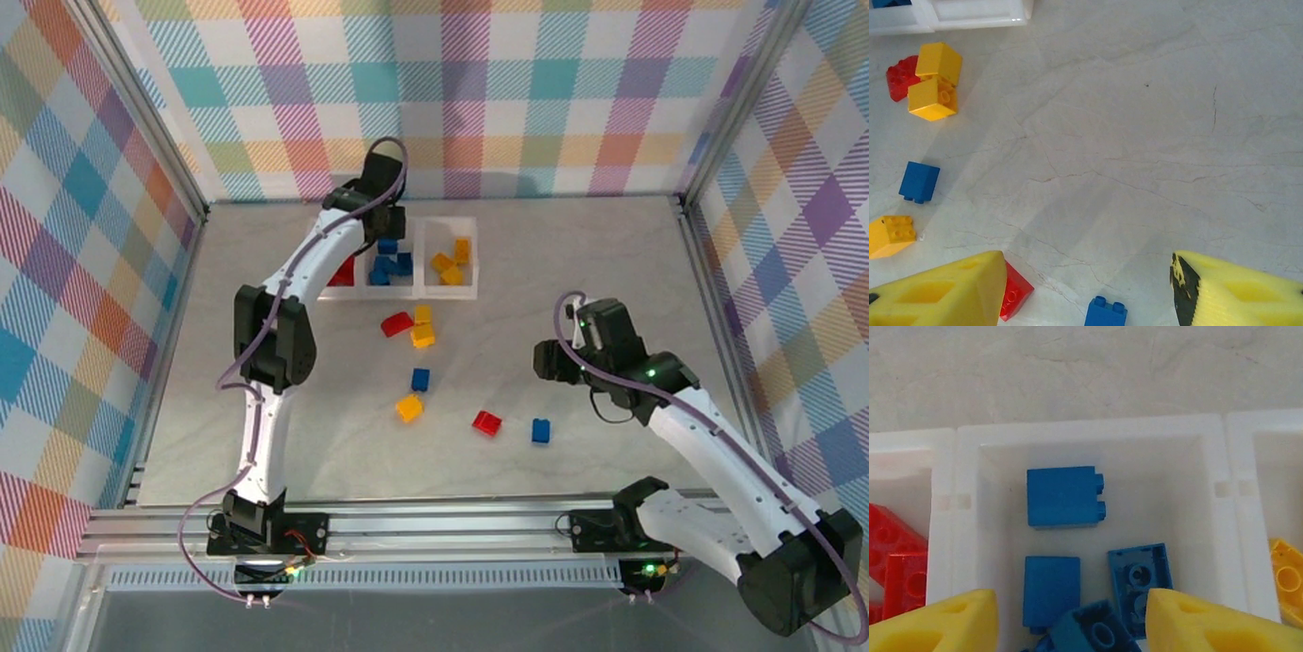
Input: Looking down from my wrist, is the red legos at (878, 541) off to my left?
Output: yes
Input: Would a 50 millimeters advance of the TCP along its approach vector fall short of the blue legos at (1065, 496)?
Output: yes
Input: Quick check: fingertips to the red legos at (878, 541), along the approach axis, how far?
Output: around 108 millimeters
